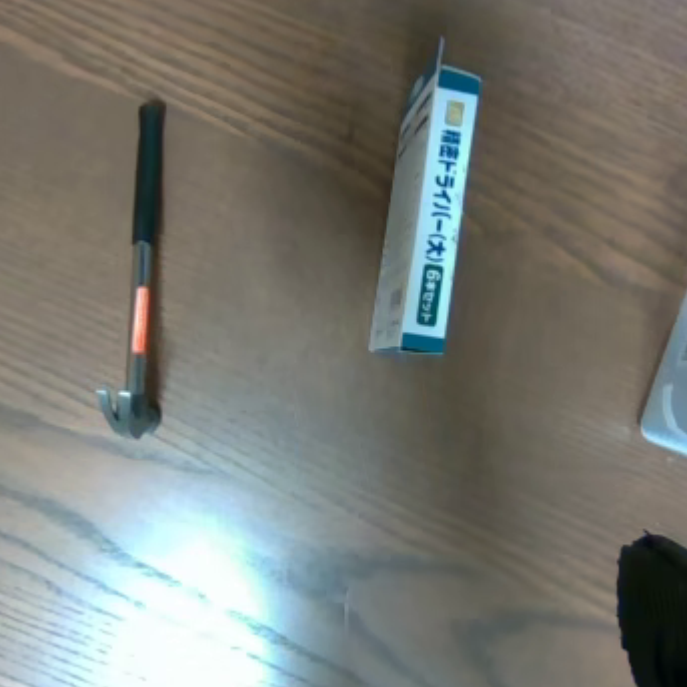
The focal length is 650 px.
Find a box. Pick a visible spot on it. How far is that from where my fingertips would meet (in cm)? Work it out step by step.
Where the fingertips would meet: at (292, 569), depth ≈ 9.5 cm
Box: at (435, 139), depth ≈ 30.0 cm
Ahead = object depth - fingertip depth = 30.0 - 9.5 = 20.5 cm
Right of the fingertips ≈ 6.4 cm
Down from the fingertips ≈ -12.6 cm
Distance = √(ahead² + right² + down²) = √(20.5² + 6.4² + (-12.6)²) = 24.9 cm
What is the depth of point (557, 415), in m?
0.373
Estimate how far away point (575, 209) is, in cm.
38.0
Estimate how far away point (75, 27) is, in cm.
37.6
